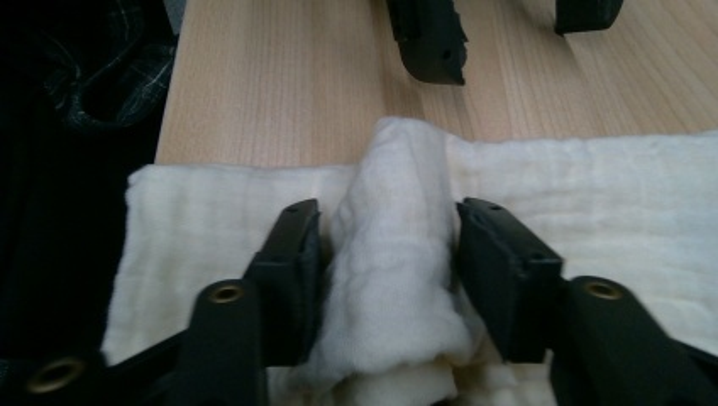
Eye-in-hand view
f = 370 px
Who is nearer to the camera, point (432,313) or point (612,112)?
Point (432,313).

Between point (483,378) and point (429,310), how far is it?
3.0 centimeters.

Say the depth of point (324,29).
15.6 centimeters.

What's the depth to point (415,263)?
7.3 centimeters.

If I'm looking through this camera, how far away is point (483,378)?
8.5 centimeters.

What's the camera depth reading for point (429,310)?
6.9 centimeters.

